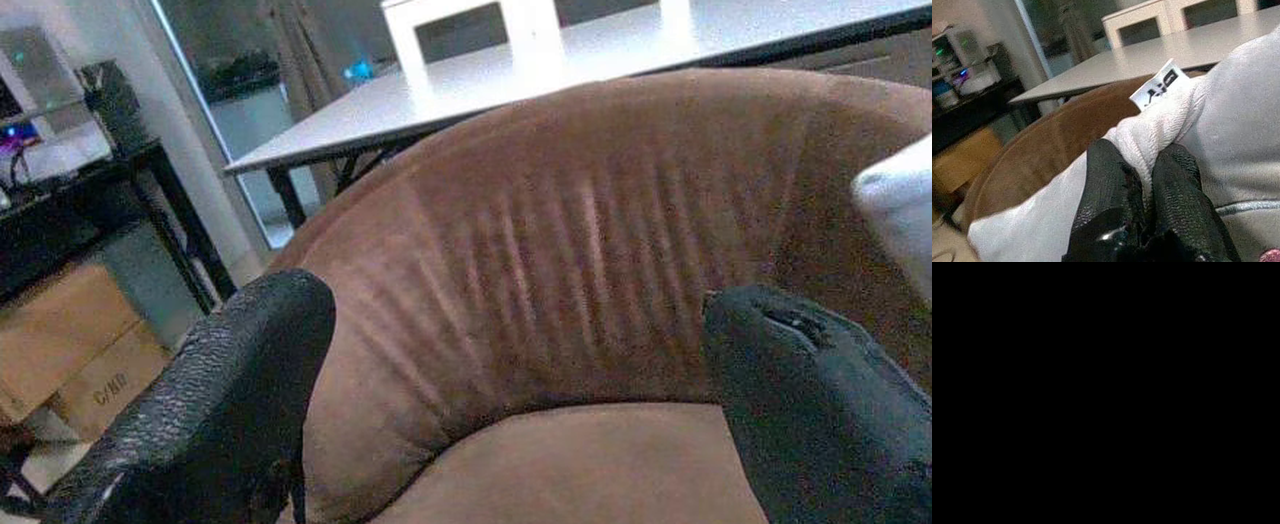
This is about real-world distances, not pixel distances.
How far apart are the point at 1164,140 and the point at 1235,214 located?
0.115 ft

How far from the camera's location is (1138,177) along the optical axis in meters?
0.078

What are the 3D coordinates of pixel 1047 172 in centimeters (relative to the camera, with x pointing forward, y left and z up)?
(73.6, 15.1, -10.6)

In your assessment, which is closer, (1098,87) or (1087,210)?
(1087,210)

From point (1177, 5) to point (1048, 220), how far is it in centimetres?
126.5

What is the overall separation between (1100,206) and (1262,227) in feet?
0.193

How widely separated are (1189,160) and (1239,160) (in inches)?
0.93

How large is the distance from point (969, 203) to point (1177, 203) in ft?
2.513

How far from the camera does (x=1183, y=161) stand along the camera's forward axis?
3.19 inches

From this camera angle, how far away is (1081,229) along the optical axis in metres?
0.061

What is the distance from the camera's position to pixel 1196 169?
0.259 ft

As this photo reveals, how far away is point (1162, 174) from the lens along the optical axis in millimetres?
75

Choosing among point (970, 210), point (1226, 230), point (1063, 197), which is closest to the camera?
point (1226, 230)

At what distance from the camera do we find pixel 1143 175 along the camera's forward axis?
79mm

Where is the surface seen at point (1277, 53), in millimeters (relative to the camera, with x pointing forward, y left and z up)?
(85, -52, 24)

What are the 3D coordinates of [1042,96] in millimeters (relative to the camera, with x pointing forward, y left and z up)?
(995, 223, 118)

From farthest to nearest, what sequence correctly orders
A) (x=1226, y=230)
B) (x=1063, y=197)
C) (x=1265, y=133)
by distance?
(x=1063, y=197) > (x=1265, y=133) > (x=1226, y=230)

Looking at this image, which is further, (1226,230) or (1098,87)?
(1098,87)

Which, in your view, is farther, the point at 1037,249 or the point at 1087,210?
the point at 1037,249

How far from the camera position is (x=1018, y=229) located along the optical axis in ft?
0.419

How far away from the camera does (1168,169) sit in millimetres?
76

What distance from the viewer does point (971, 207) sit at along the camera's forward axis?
2.324 feet
